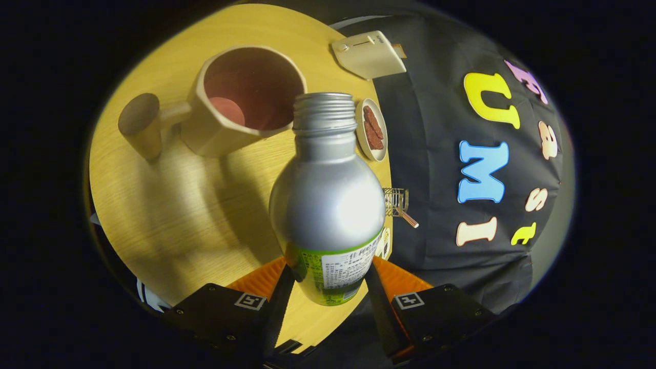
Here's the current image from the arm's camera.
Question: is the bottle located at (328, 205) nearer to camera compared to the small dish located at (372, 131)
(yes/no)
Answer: yes

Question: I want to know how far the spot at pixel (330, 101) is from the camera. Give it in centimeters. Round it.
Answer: roughly 6 centimeters

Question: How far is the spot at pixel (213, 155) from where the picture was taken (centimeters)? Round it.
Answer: roughly 15 centimeters

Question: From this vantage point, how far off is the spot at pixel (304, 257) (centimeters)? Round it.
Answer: roughly 8 centimeters

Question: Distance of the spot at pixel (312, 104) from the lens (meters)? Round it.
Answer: roughly 0.06 meters

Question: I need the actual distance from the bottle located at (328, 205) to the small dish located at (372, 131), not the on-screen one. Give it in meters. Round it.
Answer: roughly 0.46 meters

